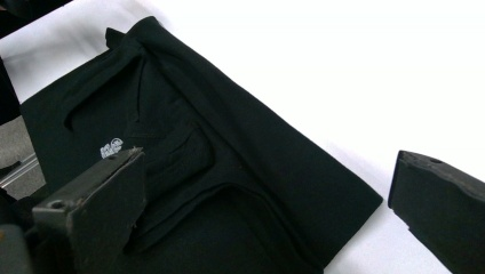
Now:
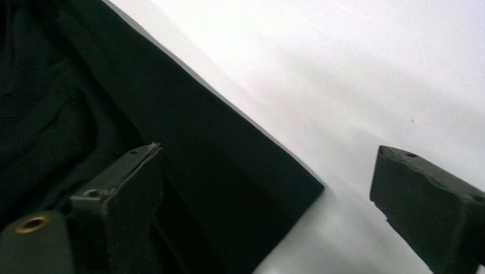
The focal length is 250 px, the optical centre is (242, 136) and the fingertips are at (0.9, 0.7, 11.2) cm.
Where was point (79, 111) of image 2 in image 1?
[203, 136]
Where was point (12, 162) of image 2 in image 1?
[162, 169]
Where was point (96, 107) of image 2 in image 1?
[212, 135]
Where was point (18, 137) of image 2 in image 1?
[163, 152]
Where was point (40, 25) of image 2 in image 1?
[160, 73]
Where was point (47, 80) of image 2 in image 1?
[170, 113]
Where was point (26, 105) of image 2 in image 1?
[158, 130]
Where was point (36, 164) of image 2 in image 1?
[177, 172]
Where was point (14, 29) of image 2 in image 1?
[144, 75]
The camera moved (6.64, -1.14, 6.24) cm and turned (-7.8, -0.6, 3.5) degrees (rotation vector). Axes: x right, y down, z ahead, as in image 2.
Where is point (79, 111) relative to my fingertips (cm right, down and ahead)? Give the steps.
Match in image 1: (203, 136)
Lens distortion: small
With the camera's turn undone = (203, 136) rotated by (7.8, 0.6, -3.5) degrees = (204, 104)
Disparity in x = 204 - 79 = 125 px
Pixels from centre = 204 - 242 = -38 px
Depth = (focal length * move right - pixels from centre * move ahead) / disparity = (250 * 6.64 - (-38) * 6.24) / 125 = (1660 - (-237.12)) / 125 = 1897.12 / 125 = 15.2 cm
Right of the camera = (x - centre x) * depth / focal length = (79 - 242) * 15.2 / 250 = -9.9 cm
Down from the camera = (y - centre y) * depth / focal length = (111 - 136) * 15.2 / 250 = -1.5 cm
Offset = (right, down, depth) - fingertips = (-9.9, -1.5, 15.2) - (0.9, 0.7, 11.2) = (-10.8, -2.2, 4.0) cm
Is that point where the fingertips would close? no
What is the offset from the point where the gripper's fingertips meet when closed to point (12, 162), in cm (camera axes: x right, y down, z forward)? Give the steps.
Match in image 1: (162, 169)
Lens distortion: small
With the camera's turn undone = (162, 169) rotated by (7.8, 0.6, -3.5) degrees = (167, 139)
Disparity in x = 167 - 12 = 155 px
Pixels from centre = 167 - 242 = -75 px
Depth = (focal length * move right - pixels from centre * move ahead) / disparity = (250 * 6.64 - (-75) * 6.24) / 155 = (1660 - (-468)) / 155 = 2128 / 155 = 13.7 cm
Right of the camera ~ -12.8 cm
Down from the camera ~ 1.4 cm
Offset = (right, down, depth) - fingertips = (-12.8, 1.4, 13.7) - (0.9, 0.7, 11.2) = (-13.7, 0.7, 2.5) cm
Is that point where the fingertips would close? no
